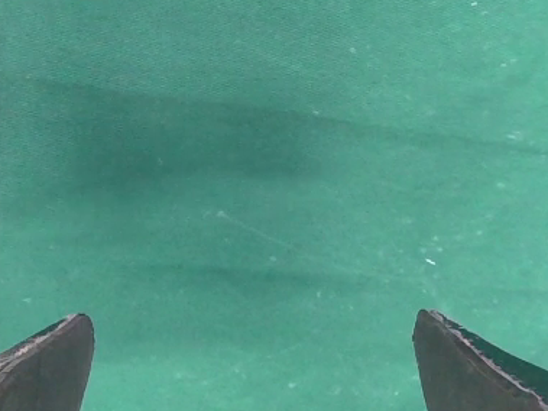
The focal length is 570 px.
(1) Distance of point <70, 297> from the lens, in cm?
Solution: ~20 centimeters.
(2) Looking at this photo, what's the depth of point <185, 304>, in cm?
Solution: ~21 centimeters.
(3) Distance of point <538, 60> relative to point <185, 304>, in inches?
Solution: ~6 inches.
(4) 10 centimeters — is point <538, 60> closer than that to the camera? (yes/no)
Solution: No.
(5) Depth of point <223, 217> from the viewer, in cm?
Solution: ~20 centimeters.
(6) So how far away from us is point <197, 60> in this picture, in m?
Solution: ~0.17 meters.
